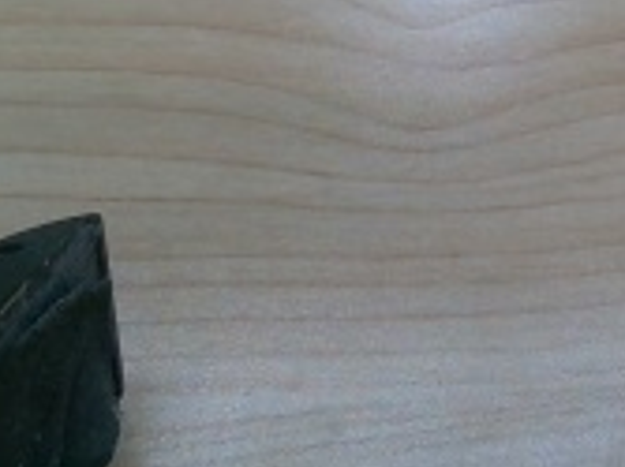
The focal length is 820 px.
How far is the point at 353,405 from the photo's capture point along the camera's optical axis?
110 millimetres

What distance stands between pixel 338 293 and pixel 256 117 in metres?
0.035

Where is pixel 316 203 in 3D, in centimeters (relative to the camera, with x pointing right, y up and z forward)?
(0.1, 0.5, 12.7)

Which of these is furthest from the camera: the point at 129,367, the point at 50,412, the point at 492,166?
the point at 492,166

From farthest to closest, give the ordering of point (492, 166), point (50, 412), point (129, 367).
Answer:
1. point (492, 166)
2. point (129, 367)
3. point (50, 412)

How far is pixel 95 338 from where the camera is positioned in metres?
0.088

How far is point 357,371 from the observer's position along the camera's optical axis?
0.113m

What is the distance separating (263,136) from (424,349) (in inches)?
1.74

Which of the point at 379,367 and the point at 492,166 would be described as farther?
the point at 492,166

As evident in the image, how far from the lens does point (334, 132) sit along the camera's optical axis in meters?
0.135

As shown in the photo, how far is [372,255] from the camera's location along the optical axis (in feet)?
0.403

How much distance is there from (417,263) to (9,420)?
2.59 inches

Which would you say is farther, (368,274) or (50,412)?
(368,274)

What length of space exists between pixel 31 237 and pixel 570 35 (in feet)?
0.357

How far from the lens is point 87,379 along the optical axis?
3.42 inches

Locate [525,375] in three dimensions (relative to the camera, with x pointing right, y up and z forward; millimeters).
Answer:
(31, -20, 113)

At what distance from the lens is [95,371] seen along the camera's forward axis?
0.089 m

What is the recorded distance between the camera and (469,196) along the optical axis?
0.425 feet

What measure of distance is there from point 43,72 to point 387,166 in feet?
0.189

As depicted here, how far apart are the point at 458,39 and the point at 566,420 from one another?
74mm

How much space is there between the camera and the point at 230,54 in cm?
14.3

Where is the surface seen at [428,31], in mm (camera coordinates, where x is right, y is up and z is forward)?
(22, 37, 149)
